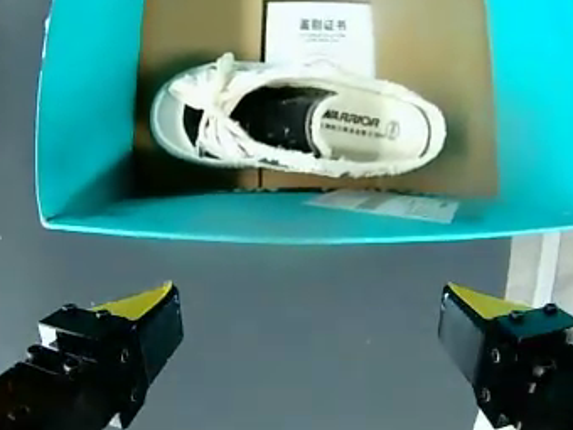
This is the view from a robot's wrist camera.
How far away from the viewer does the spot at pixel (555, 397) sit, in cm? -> 5.1 cm
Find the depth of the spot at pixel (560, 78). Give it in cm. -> 20.8 cm
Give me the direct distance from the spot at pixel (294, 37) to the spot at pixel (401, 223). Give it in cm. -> 22.5 cm
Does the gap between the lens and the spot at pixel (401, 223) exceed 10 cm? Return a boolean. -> true
